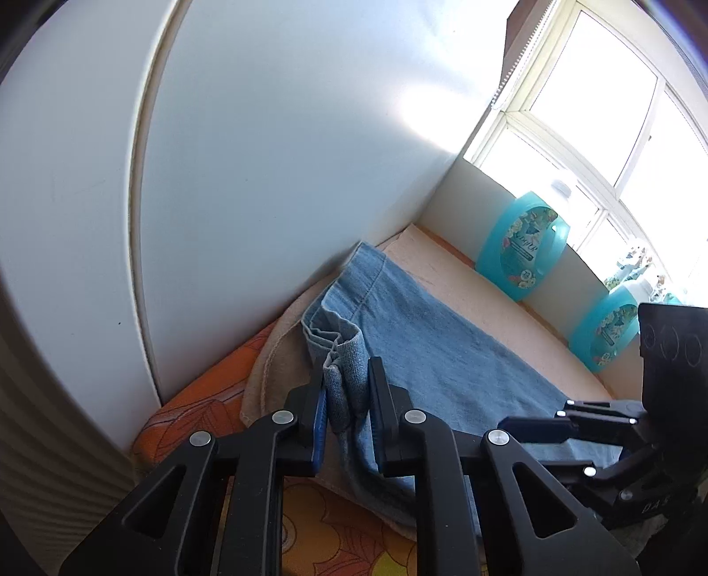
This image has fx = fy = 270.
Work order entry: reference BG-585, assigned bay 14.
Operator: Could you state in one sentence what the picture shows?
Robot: The picture shows a black gripper grasping blue denim fabric beside a pale panel, with turquoise bottles near a bright window.
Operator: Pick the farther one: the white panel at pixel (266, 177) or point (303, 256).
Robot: Point (303, 256)
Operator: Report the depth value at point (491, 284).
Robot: 47.7 cm
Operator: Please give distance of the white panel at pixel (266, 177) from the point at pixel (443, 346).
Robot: 20.1 cm
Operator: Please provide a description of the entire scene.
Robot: A black gripper holds a bunched portion of blue denim fabric that is spread over a beige surface, with an orange patterned covering visible beneath. A large pale, smooth panel stands on the left, and a bright window is on the right. Turquoise bottles with decorated labels stand near the window, and another black mechanical device is visible at the right edge.
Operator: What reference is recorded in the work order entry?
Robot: BG-585
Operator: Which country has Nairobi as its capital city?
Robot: Nairobi is the capital city of Kenya.
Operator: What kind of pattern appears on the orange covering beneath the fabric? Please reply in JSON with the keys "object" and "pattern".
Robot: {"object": "orange covering", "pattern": "floral"}
